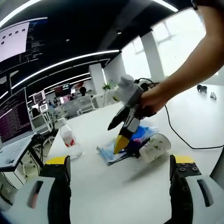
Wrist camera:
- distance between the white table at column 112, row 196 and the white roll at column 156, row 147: 182 mm
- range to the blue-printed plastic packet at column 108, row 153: 351 mm
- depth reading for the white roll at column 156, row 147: 246 mm
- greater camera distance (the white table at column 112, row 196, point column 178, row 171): the white table at column 112, row 196
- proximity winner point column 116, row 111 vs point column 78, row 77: point column 116, row 111
